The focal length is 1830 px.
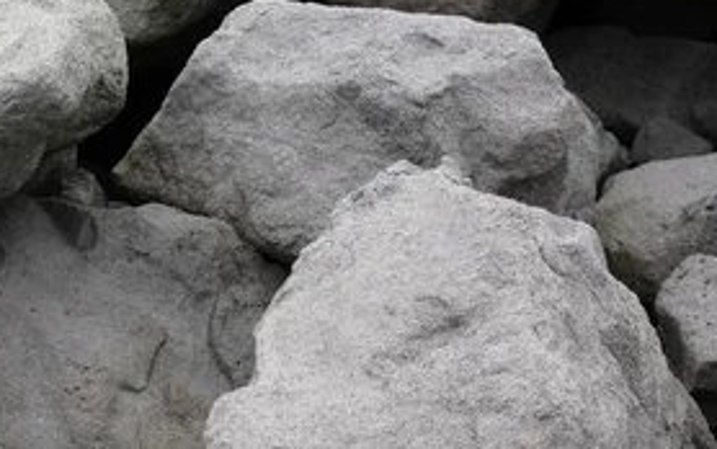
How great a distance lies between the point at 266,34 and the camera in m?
2.84

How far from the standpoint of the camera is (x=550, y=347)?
7.01 ft

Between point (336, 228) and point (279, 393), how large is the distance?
33 centimetres

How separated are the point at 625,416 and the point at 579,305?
0.16m

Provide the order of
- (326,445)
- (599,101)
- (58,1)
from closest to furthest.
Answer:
(326,445)
(58,1)
(599,101)

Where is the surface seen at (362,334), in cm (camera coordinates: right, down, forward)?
(0, 13, 220)

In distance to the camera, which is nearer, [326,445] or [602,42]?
[326,445]

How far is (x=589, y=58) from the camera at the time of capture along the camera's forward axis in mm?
3588

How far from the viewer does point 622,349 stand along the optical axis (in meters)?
2.31

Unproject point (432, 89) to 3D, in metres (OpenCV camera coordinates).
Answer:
(0.11, -0.20, 2.69)

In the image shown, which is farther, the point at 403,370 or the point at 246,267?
the point at 246,267

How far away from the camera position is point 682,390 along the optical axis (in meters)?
2.46

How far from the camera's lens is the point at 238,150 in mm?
2772

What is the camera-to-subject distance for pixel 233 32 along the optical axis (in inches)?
112

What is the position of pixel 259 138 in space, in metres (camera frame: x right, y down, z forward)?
(-0.15, -0.13, 2.76)

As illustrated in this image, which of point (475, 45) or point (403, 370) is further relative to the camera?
point (475, 45)

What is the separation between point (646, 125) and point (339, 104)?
89 centimetres

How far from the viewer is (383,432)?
81.7 inches

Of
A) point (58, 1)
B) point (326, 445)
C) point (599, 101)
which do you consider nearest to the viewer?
point (326, 445)

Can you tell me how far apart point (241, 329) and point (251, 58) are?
0.42 metres

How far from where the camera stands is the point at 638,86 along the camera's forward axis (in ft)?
11.6

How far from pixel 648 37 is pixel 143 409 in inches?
57.9

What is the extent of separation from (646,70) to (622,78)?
46mm
